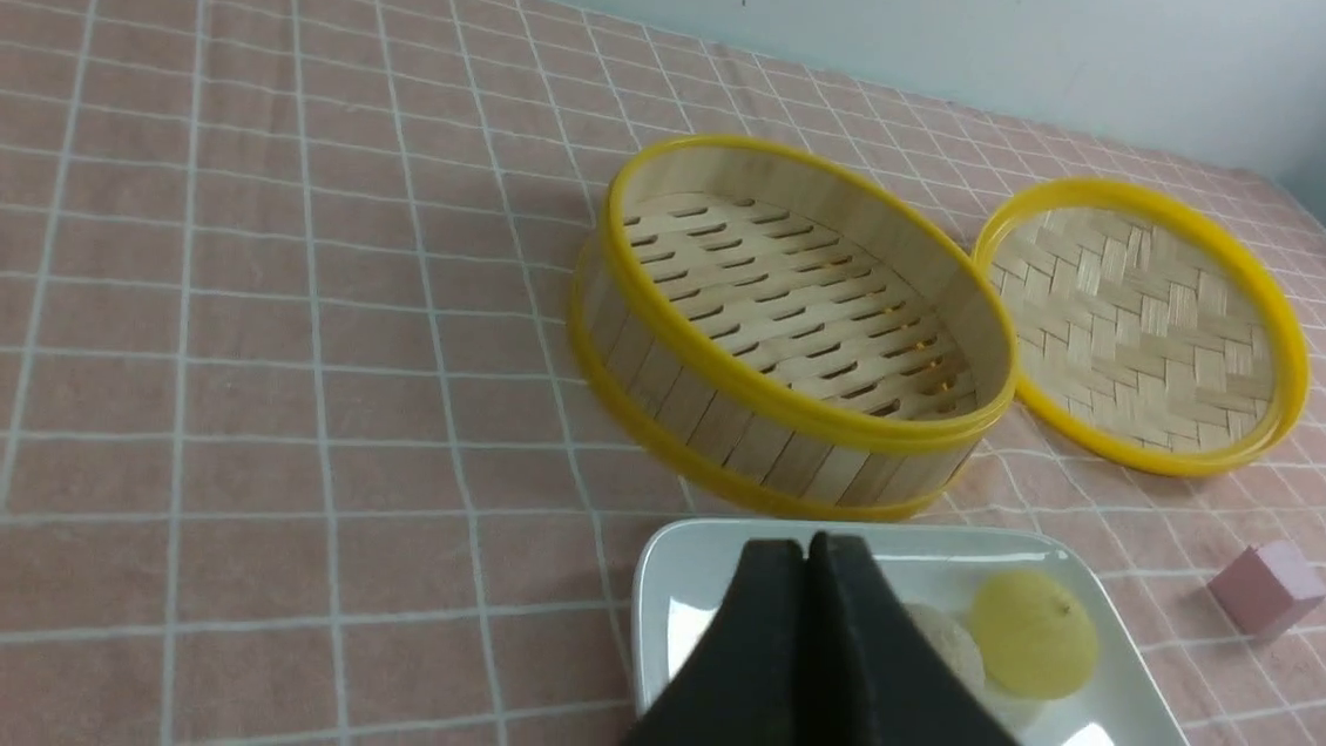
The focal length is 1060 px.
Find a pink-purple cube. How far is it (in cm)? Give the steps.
Position in the image: (1270, 591)
Edge pixels: (1231, 617), (1304, 559)
Apparent span = √((1304 − 1231)² + (617 − 559)²) = 93 px
Physical span ≈ 5.0 cm
Depth = focal length × physical span / apparent span = 1060 × 5.0 / 93 = 57.0 cm
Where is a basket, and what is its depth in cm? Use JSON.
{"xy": [790, 331], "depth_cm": 53.5}
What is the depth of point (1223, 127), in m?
1.128
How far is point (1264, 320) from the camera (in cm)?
68.4
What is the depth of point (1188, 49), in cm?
103.8
